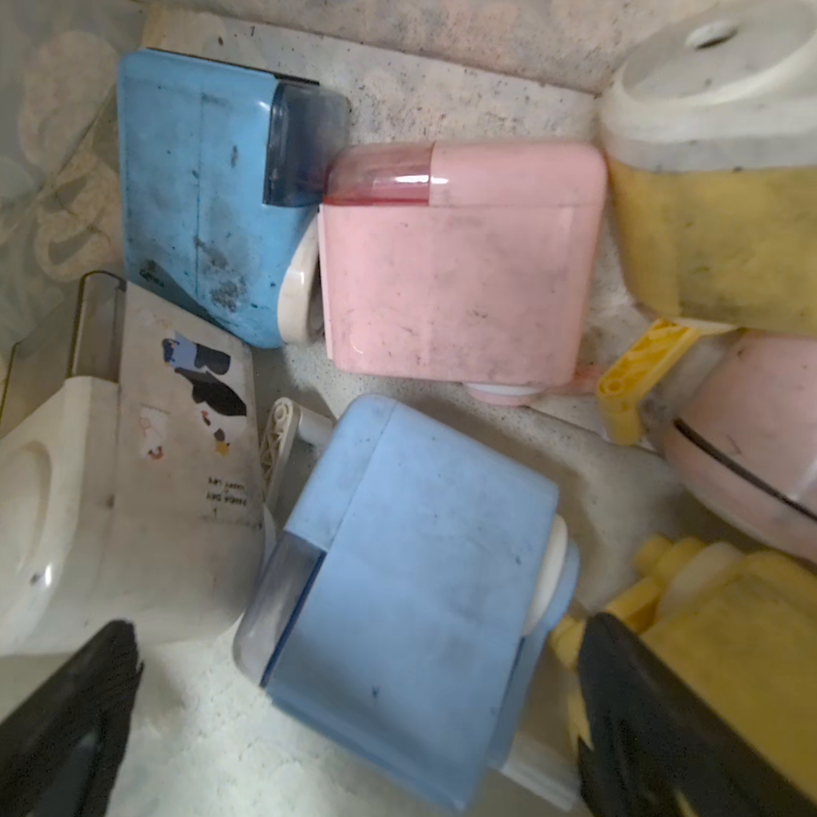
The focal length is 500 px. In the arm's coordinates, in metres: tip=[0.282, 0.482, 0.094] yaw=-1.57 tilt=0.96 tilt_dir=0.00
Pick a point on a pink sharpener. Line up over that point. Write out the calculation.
Pink sharpener: pixel (458, 271)
Going straight down, the gripper lands at: (354, 659)
Error right in the picture ~ 0.028 m
Error up in the picture ~ 0.090 m
Picture right, in the arm's axes = (cos(yaw), sin(yaw)) = (cos(-1.57), sin(-1.57)) = (0.001, -1.000)
Picture up, in the arm's axes = (-sin(yaw), cos(yaw)) = (1.000, 0.001)
Move = error right * picture right + error up * picture up = 0.028 * (0.001, -1.000) + 0.090 * (1.000, 0.001) = (0.090, -0.028) m
New position = tip + move = (0.282, 0.482) + (0.090, -0.028) = (0.372, 0.454) m
Length of the move = sqrt(0.090**2 + (-0.028)**2) = 0.094 m
Lined up to begin with (within 0.02 m)? 0.094 >= 0.02, so no
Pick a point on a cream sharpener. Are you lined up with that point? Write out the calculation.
Cream sharpener: pixel (120, 504)
Going straight down, the gripper lands at: (354, 659)
Error right in the picture ~ -0.056 m
Error up in the picture ~ 0.030 m
Picture right, in the arm's axes = (cos(yaw), sin(yaw)) = (cos(-1.57), sin(-1.57)) = (0.001, -1.000)
Picture up, in the arm's axes = (-sin(yaw), cos(yaw)) = (1.000, 0.001)
Move = error right * picture right + error up * picture up = -0.056 * (0.001, -1.000) + 0.030 * (1.000, 0.001) = (0.030, 0.056) m
New position = tip + move = (0.282, 0.482) + (0.030, 0.056) = (0.312, 0.538) m
Length of the move = sqrt(0.030**2 + 0.056**2) = 0.064 m
Lined up (within 0.02 m)? 0.064 >= 0.02, so no
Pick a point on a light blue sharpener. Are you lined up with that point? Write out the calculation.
Light blue sharpener: pixel (411, 565)
Going straight down, the gripper lands at: (354, 659)
Error right in the picture ~ 0.014 m
Error up in the picture ~ 0.019 m
Picture right, in the arm's axes = (cos(yaw), sin(yaw)) = (cos(-1.57), sin(-1.57)) = (0.001, -1.000)
Picture up, in the arm's axes = (-sin(yaw), cos(yaw)) = (1.000, 0.001)
Move = error right * picture right + error up * picture up = 0.014 * (0.001, -1.000) + 0.019 * (1.000, 0.001) = (0.019, -0.014) m
New position = tip + move = (0.282, 0.482) + (0.019, -0.014) = (0.301, 0.468) m
Length of the move = sqrt(0.019**2 + (-0.014)**2) = 0.024 m
Lined up (within 0.02 m)? 0.024 >= 0.02, so no
